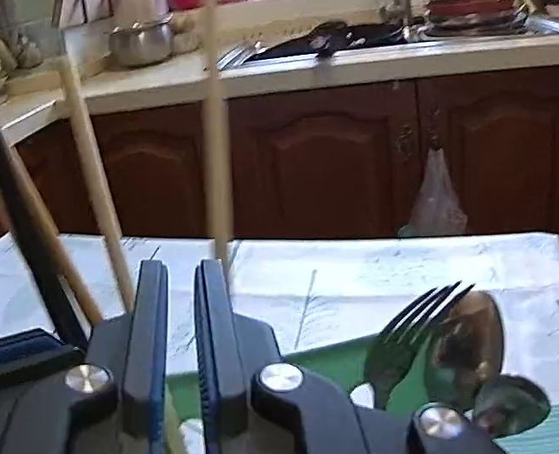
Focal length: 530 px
closer: pixel (8, 61) or pixel (249, 87): pixel (249, 87)
depth reading for pixel (539, 33): 89.0 cm
pixel (410, 224) rearward offset from pixel (39, 281): 82.4 cm
camera-to-pixel (537, 292) distance: 40.6 cm
